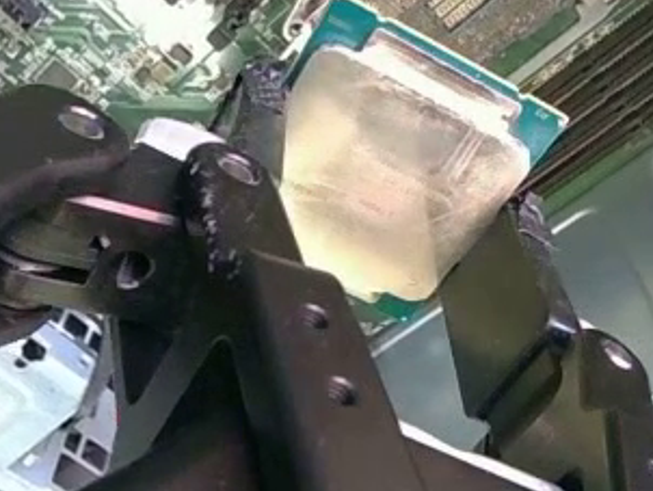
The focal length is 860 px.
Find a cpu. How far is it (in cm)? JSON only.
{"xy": [394, 174], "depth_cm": 14.3}
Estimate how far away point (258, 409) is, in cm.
7.7
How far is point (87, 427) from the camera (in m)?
0.334
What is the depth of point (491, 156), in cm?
14.0
